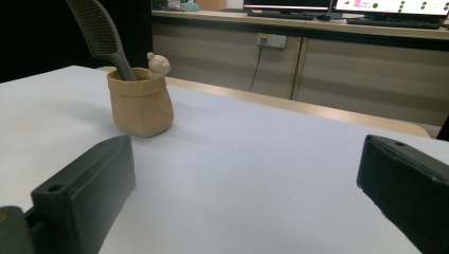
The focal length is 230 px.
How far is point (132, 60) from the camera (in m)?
1.28
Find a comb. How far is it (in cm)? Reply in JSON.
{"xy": [95, 23], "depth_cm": 29.9}
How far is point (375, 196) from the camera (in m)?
0.08
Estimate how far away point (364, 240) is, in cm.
18.8
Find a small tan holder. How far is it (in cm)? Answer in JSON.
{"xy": [141, 102], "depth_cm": 29.1}
